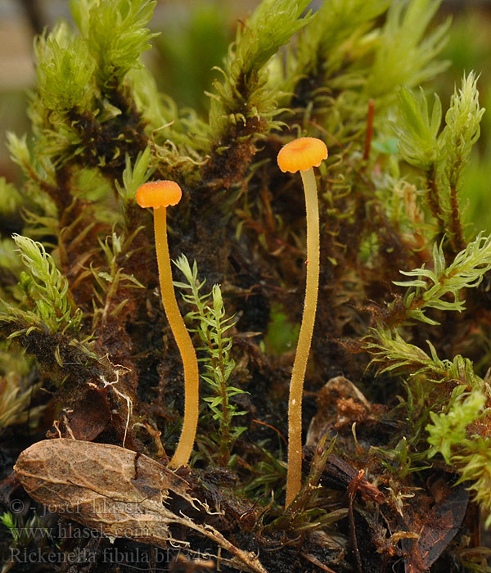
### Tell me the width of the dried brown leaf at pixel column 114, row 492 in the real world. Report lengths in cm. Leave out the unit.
1.0

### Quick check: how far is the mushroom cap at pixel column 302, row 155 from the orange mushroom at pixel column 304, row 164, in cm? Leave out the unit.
0.1

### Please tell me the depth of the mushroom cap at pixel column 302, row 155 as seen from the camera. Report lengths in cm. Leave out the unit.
9.5

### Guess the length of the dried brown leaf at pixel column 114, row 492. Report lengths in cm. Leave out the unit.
3.0

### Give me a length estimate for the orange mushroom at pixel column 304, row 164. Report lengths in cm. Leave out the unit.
4.4

